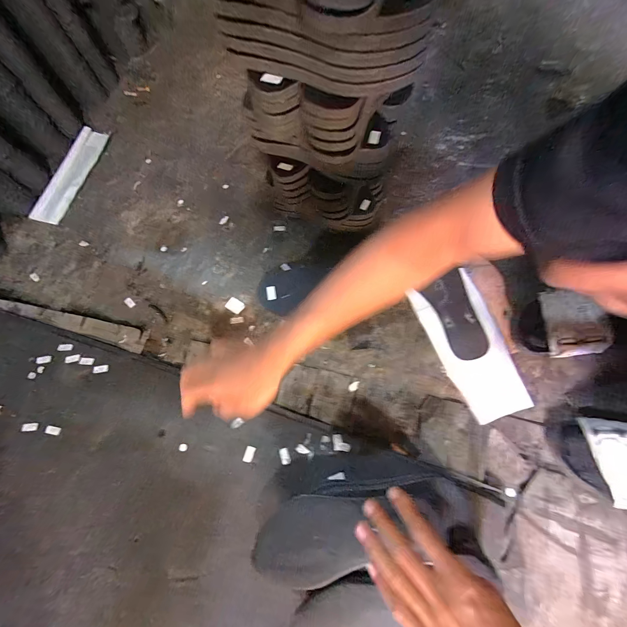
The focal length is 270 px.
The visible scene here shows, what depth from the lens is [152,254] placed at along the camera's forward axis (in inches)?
23.70

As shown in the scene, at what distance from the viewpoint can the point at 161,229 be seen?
0.627 m

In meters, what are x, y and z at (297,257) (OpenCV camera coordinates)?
(-0.035, -0.118, 0.577)

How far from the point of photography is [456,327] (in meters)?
0.504

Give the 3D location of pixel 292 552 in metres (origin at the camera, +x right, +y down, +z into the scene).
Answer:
(-0.027, 0.306, 0.347)

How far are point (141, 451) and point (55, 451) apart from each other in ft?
0.476

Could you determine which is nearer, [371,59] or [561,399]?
[371,59]

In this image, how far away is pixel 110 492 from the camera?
17.32 inches

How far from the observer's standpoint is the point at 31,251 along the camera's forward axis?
0.621 meters

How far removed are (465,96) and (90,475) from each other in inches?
49.16

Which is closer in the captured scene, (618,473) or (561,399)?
(618,473)

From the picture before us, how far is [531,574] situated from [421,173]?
0.727 m

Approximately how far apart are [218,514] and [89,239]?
0.635 metres

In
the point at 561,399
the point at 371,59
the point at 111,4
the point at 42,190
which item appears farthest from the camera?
the point at 111,4

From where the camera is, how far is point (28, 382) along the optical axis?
50.3 centimetres

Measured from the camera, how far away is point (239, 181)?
0.662 meters

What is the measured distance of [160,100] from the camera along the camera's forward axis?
0.767m

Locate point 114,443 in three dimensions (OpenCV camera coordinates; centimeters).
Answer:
(-34.0, 22.2, 46.4)

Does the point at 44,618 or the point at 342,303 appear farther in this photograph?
the point at 44,618

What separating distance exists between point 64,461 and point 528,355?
81.8 cm

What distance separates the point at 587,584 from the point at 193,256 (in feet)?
2.723

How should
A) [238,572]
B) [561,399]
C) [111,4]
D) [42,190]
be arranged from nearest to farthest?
1. [238,572]
2. [561,399]
3. [42,190]
4. [111,4]

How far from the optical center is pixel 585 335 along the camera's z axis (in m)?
0.442
